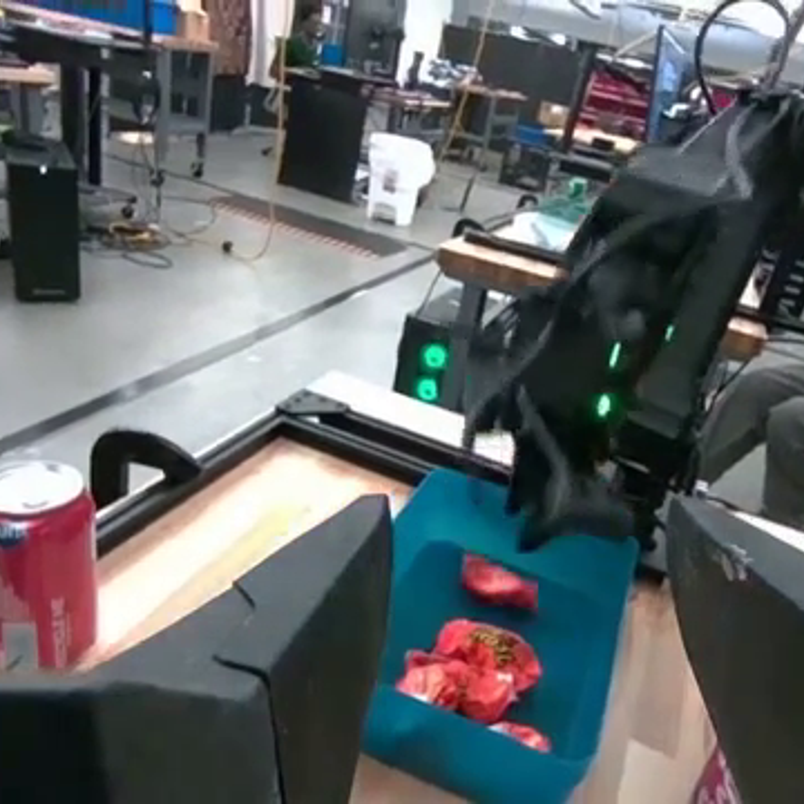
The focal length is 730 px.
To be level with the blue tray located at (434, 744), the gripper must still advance 22.8 centimeters.
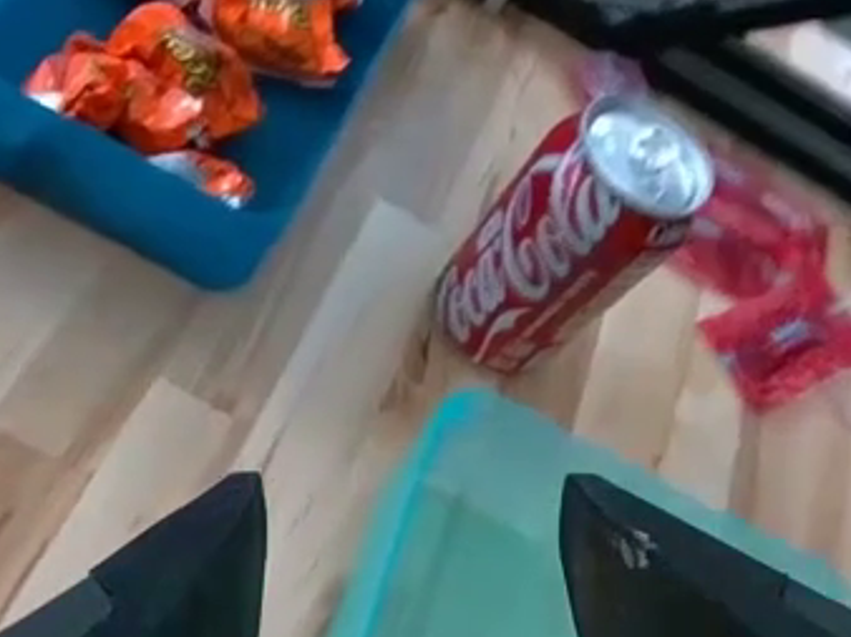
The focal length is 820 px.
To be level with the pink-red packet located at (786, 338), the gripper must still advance 33.5 centimeters.
